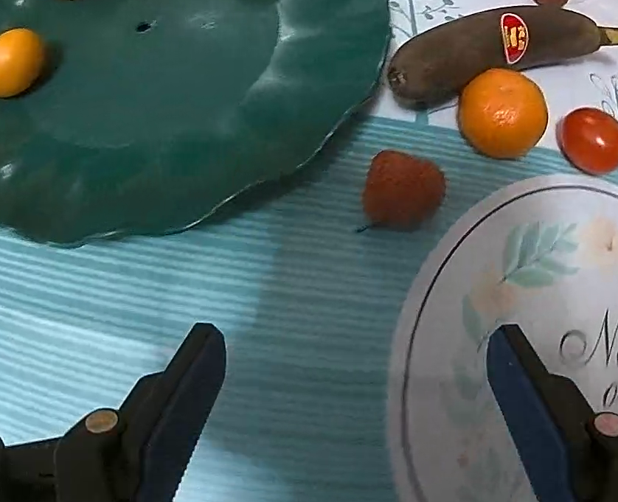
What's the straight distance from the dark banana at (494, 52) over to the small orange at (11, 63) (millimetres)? approximately 223 mm
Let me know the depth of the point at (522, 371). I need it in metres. approximately 0.09 m
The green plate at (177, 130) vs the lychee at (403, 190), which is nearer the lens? the lychee
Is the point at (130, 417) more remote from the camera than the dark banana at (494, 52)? no
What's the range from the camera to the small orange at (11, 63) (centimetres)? approximately 16 cm
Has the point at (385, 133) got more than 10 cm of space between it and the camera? yes
